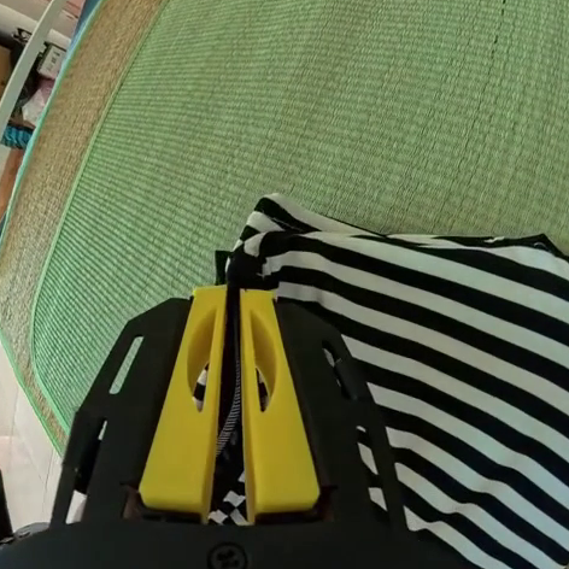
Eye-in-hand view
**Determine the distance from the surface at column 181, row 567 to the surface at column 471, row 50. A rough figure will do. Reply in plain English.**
About 0.31m apart.

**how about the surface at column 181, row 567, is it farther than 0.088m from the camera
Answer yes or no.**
No

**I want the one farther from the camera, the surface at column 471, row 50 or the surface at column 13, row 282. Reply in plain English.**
My answer is the surface at column 13, row 282.

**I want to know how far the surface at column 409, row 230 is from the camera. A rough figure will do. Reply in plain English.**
I'd say 0.21m.

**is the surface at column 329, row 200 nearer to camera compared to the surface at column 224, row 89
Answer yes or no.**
Yes

